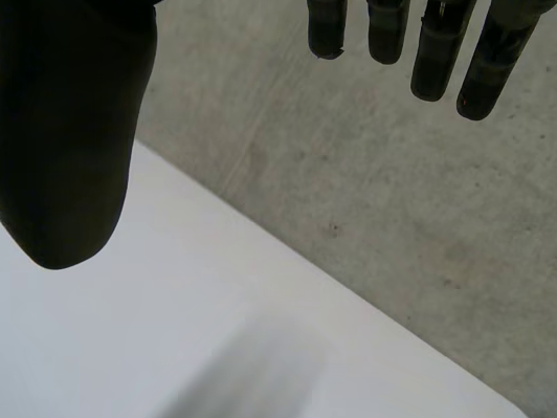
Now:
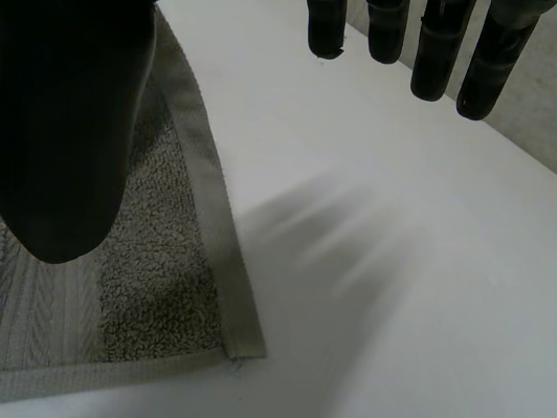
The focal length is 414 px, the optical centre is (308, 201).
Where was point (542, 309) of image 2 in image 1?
out of view
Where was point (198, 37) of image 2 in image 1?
[72, 278]
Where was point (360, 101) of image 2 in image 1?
[230, 307]
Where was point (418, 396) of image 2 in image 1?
out of view
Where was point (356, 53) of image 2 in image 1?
[225, 239]
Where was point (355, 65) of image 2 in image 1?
[225, 257]
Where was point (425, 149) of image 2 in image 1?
[289, 348]
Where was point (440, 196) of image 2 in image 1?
[302, 408]
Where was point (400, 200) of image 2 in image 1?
out of view
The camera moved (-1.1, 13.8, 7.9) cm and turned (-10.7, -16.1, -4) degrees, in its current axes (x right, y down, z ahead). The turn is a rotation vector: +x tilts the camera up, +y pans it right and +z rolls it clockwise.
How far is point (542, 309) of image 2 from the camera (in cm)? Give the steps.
Match in image 1: out of view, so can't triangulate
Estimated depth: about 29.7 cm
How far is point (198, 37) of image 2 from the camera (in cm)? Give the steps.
Match in image 1: (72, 278)
Lens distortion: small
Corrected for the turn = (72, 278) rotated by (10.7, 16.1, 4) degrees = (208, 185)
Parallax in y = 185 - 37 = 148 px
Pixels from centre = 185 - 201 = -16 px
Depth = (focal length * move down - pixels from centre * move ahead) / parallax = (414 * 13.8 - (-16) * 7.9) / 148 = (5713.2 - (-126.4)) / 148 = 5839.6 / 148 = 39.5 cm
